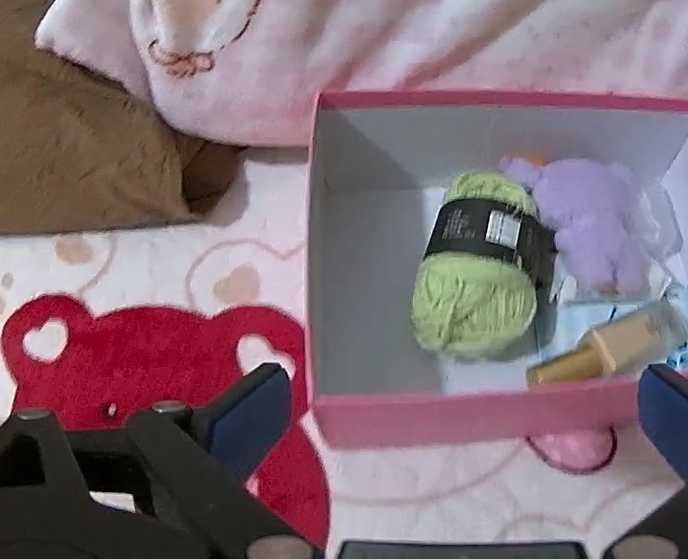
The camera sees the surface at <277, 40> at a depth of 388 millimeters.
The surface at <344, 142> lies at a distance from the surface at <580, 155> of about 175 millimeters.
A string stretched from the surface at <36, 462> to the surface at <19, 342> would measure 385 millimeters.
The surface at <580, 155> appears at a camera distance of 435 millimeters.
